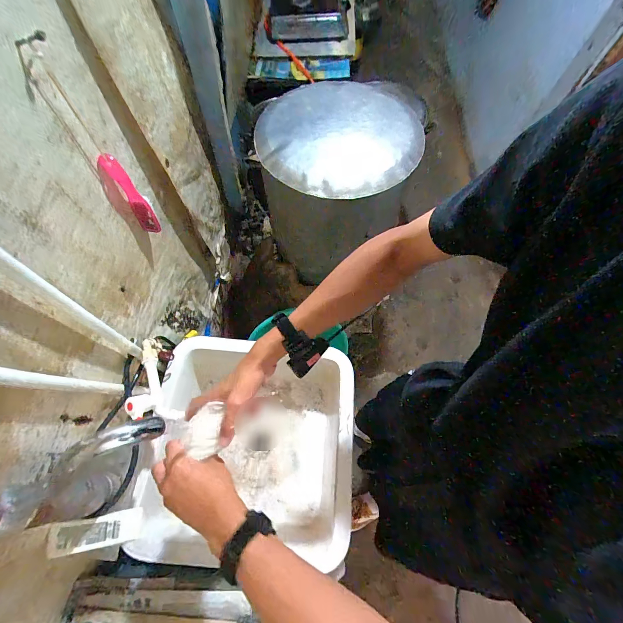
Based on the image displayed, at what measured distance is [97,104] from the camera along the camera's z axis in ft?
1.690

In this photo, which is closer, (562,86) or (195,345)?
(195,345)

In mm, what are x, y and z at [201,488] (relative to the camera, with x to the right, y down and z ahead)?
(-134, 216, 372)

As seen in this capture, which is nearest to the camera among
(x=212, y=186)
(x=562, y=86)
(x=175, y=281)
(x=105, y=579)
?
(x=105, y=579)

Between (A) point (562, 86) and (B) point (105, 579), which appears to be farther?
(A) point (562, 86)

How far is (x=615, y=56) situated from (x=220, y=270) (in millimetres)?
1716

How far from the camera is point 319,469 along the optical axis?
0.793 meters

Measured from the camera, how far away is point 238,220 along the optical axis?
4.679 feet

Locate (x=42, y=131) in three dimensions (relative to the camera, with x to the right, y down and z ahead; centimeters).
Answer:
(-36.9, -24.7, 41.8)

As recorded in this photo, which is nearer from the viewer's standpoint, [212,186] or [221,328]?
[212,186]

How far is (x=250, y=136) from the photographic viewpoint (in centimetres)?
139.6

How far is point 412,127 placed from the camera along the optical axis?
2.693ft

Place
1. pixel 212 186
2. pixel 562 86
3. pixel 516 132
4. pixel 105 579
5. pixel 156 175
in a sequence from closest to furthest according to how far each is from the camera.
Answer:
pixel 105 579 → pixel 156 175 → pixel 212 186 → pixel 562 86 → pixel 516 132

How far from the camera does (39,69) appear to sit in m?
0.400

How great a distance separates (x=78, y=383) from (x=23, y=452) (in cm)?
10.4

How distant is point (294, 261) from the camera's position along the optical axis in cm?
106.6

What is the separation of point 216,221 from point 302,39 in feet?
3.417

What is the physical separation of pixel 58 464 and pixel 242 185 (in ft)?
3.752

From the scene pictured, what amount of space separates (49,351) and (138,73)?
53.3cm

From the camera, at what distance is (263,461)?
2.573 ft

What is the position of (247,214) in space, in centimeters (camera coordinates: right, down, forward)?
(-29.6, -45.1, 141.1)

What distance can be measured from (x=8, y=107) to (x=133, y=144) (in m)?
0.257

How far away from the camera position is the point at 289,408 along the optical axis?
84.4 centimetres
